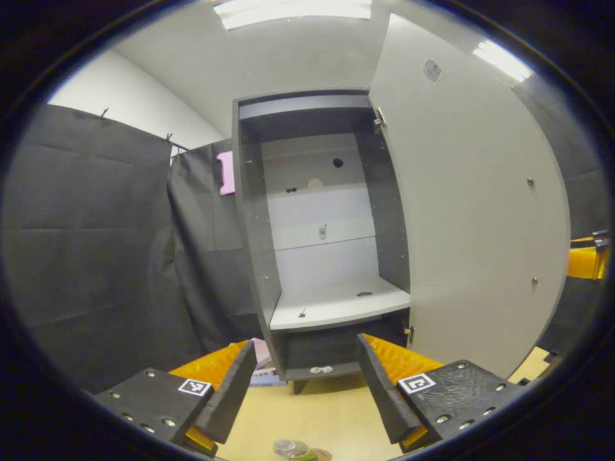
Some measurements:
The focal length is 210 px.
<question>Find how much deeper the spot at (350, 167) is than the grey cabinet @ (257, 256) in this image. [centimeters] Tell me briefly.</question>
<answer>Just about 26.3 cm.</answer>
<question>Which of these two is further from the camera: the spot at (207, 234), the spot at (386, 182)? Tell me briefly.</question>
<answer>The spot at (207, 234).</answer>
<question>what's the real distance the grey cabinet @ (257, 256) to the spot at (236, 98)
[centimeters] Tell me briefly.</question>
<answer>Straight line: 47.9 cm.</answer>
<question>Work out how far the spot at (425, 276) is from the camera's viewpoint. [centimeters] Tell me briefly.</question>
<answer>About 36.3 cm from the camera.</answer>
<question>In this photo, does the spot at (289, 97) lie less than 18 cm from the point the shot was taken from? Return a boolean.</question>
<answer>False</answer>
